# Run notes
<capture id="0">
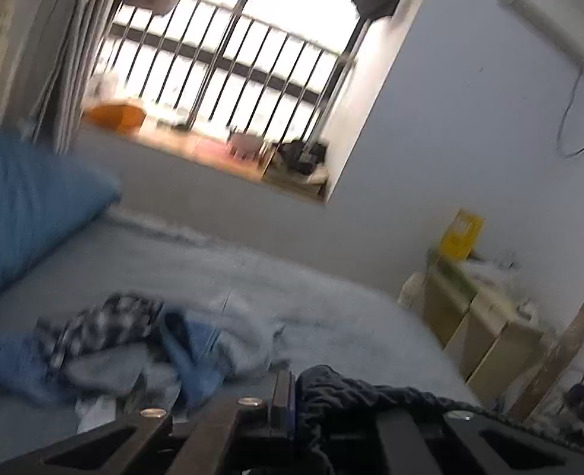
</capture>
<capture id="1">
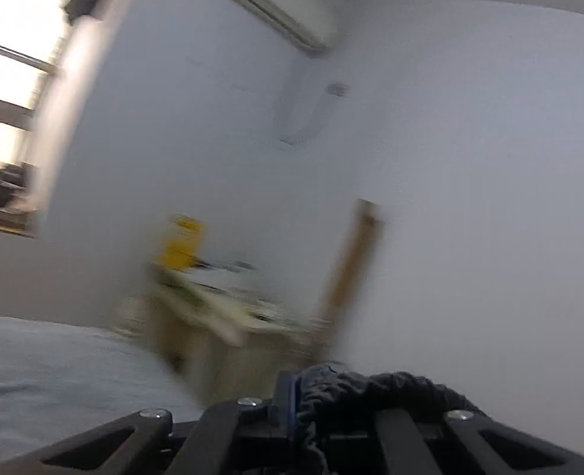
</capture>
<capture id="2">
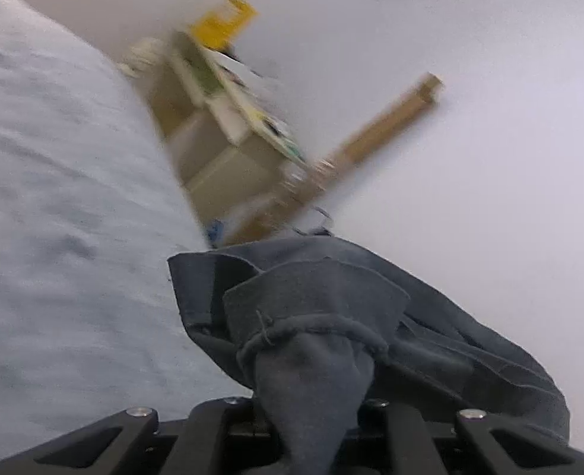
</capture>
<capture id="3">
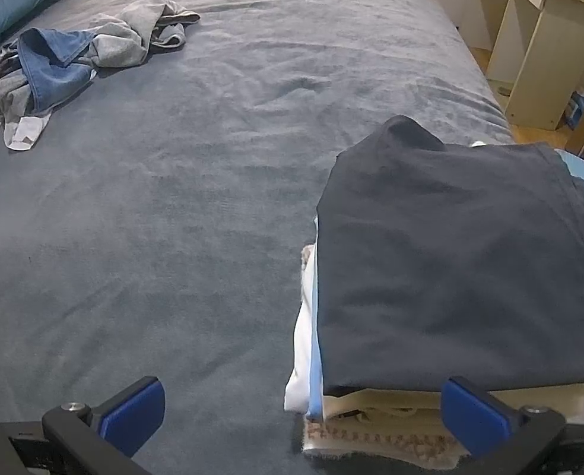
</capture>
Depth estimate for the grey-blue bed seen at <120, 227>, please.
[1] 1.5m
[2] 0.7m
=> 2
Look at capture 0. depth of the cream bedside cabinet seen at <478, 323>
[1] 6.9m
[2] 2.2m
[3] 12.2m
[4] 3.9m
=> 2
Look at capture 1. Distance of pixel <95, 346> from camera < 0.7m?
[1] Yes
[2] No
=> 2
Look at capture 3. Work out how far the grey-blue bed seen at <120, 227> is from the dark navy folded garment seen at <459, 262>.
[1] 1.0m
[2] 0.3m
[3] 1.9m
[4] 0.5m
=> 4
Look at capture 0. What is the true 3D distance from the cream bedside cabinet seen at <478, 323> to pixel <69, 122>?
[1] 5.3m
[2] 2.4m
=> 2
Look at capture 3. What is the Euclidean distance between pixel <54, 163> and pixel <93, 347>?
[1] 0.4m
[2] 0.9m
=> 1
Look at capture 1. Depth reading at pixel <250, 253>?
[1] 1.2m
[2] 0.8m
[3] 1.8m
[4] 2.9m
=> 4
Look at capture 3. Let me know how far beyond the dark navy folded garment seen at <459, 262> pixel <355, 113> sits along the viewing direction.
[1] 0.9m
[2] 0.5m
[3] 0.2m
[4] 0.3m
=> 2
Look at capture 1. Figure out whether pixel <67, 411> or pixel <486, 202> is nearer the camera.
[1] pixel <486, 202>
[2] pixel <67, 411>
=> 2
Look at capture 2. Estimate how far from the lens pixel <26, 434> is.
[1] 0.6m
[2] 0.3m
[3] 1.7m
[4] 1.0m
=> 2
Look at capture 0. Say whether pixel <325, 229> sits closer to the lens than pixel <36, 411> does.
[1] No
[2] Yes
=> 1
